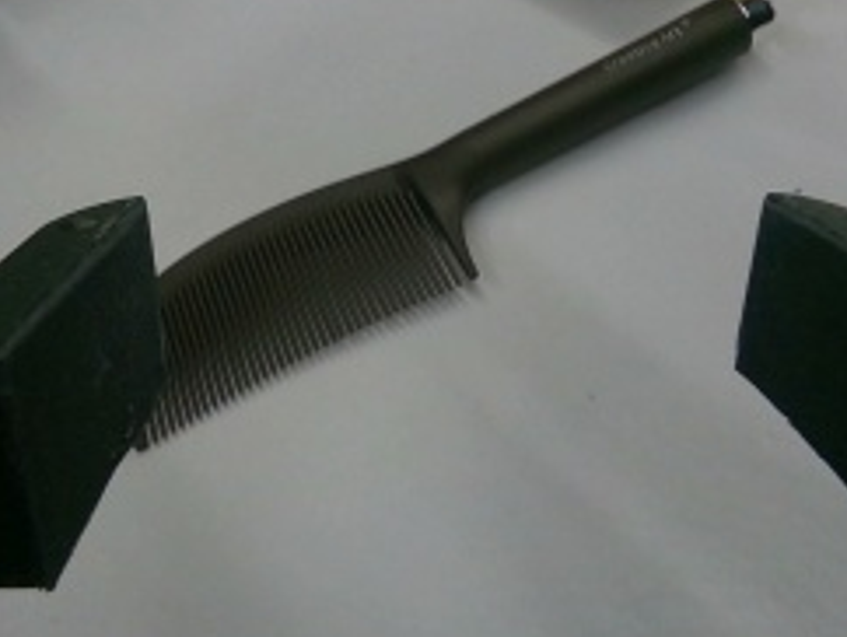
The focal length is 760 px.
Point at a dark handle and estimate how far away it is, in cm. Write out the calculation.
Pixel: (642, 71)
Opposite edges: (433, 184), (771, 7)
Apparent size = sqrt((771 - 433)**2 + (184 - 7)**2) = 382 px
Real size ~ 11.1 cm
Distance = focal length * real size / apparent size = 760 * 11.1 / 382 = 22.1 cm
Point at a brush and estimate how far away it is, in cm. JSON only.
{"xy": [351, 253], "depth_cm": 21.6}
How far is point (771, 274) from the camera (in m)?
0.097
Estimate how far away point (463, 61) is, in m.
0.259
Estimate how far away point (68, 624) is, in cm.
18.4
